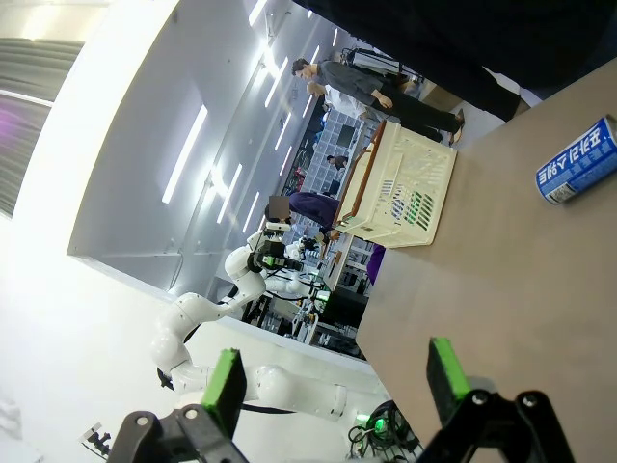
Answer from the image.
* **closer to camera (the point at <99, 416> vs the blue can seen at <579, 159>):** The blue can seen at <579, 159>.
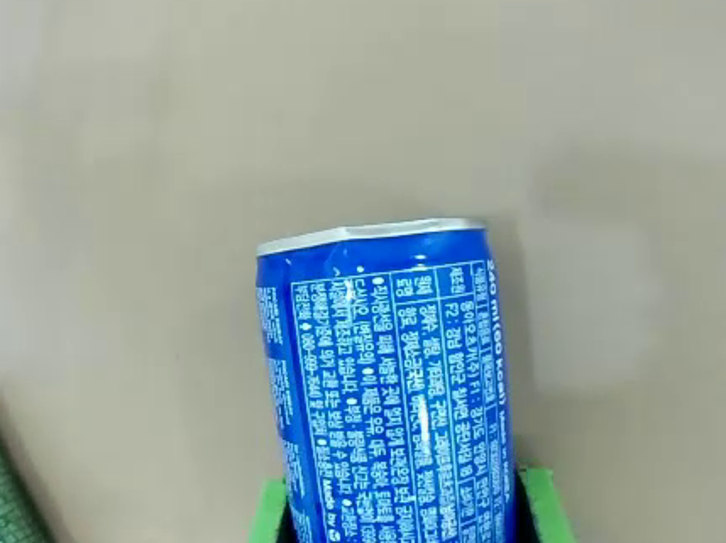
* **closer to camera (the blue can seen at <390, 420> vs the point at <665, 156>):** The blue can seen at <390, 420>.
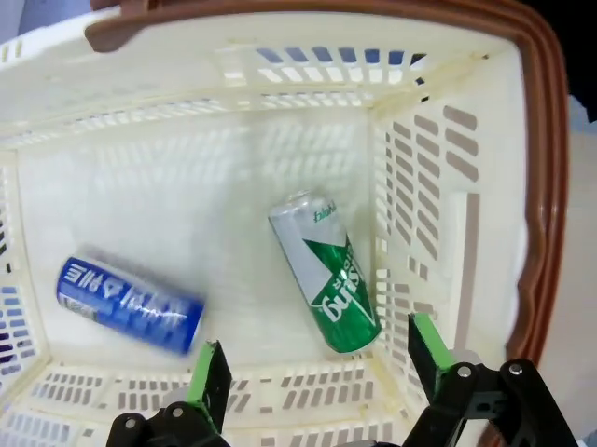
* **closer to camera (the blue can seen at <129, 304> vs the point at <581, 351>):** The blue can seen at <129, 304>.
